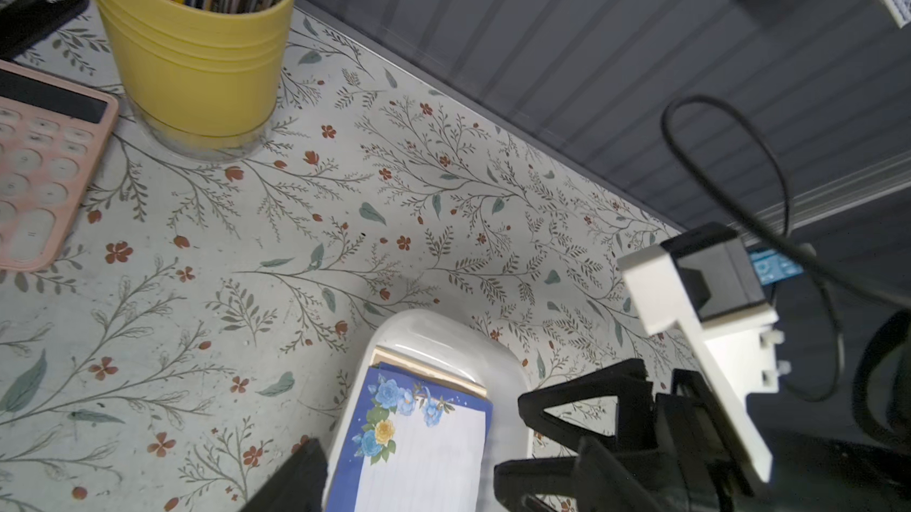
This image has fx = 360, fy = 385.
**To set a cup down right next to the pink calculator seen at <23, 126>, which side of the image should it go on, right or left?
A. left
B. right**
A. left

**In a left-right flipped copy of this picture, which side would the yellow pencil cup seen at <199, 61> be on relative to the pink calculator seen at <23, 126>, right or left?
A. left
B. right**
A. left

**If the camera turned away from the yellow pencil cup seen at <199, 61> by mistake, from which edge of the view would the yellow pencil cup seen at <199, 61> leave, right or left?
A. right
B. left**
B. left

